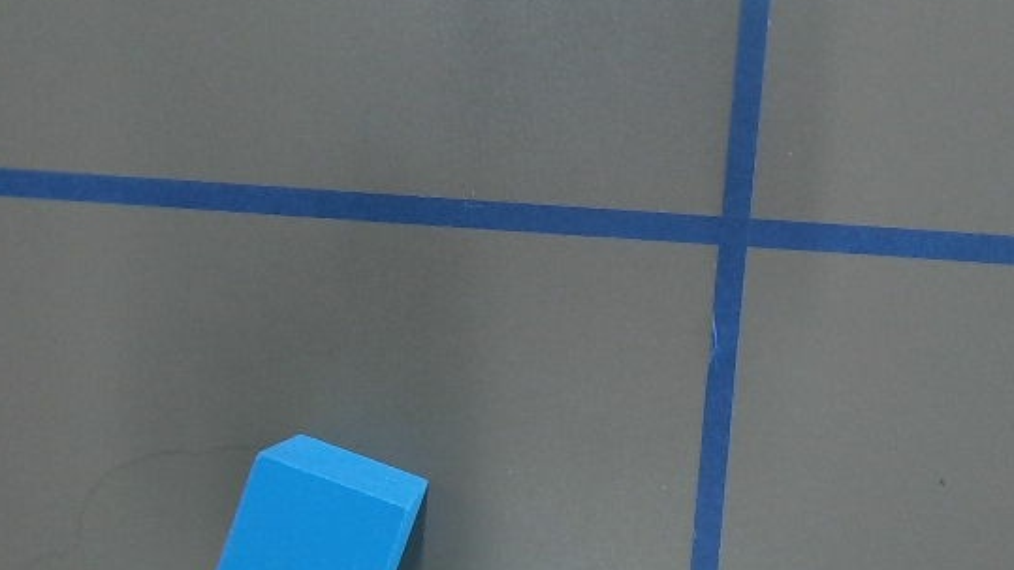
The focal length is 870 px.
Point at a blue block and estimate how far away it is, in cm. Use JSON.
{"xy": [326, 514], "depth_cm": 27.0}
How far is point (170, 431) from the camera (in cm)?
32.2
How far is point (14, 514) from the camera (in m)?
0.33
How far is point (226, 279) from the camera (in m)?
0.32
